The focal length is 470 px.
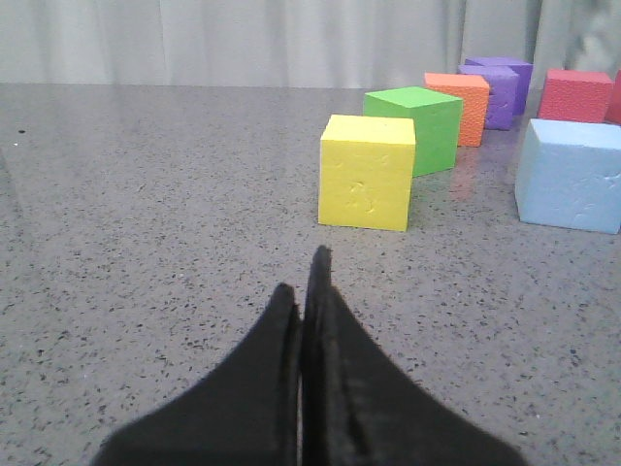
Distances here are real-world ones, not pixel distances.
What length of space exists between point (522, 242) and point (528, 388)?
5.18 inches

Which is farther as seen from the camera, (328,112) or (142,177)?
(328,112)

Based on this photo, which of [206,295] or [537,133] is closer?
[206,295]

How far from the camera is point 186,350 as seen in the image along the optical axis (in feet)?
0.712

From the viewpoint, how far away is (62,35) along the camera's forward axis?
714 millimetres

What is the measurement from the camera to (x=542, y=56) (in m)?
0.713

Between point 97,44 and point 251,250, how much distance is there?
575mm

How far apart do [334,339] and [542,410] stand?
0.143m

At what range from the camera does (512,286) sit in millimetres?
265

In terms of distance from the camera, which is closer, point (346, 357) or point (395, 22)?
point (346, 357)

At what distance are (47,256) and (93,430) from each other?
14.6cm

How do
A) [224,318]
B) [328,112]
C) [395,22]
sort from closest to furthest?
[224,318], [328,112], [395,22]

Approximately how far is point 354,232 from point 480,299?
95 millimetres

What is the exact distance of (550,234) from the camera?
0.320m

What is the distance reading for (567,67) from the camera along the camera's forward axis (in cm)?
73.9

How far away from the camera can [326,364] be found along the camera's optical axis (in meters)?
0.086

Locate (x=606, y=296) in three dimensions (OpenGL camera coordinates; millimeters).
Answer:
(159, -46, -258)

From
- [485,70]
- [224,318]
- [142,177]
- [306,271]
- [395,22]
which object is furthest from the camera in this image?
[395,22]

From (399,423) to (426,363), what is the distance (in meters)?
0.158

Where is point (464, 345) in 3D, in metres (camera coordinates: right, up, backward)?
(0.071, -0.062, -0.223)

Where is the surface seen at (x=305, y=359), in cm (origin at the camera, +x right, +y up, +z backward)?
(-0.1, -3.3, -10.7)

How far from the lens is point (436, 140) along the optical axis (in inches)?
15.92

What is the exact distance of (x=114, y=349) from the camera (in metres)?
0.218
